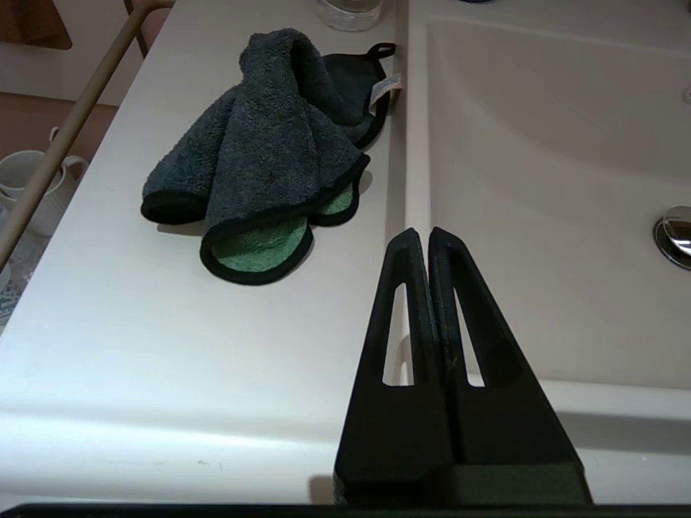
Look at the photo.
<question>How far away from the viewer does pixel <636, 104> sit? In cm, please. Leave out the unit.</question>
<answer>43.4</answer>
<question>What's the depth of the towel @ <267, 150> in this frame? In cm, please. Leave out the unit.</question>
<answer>30.7</answer>
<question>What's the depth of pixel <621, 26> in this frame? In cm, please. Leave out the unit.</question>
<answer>42.7</answer>
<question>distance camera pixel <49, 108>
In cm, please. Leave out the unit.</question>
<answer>70.9</answer>
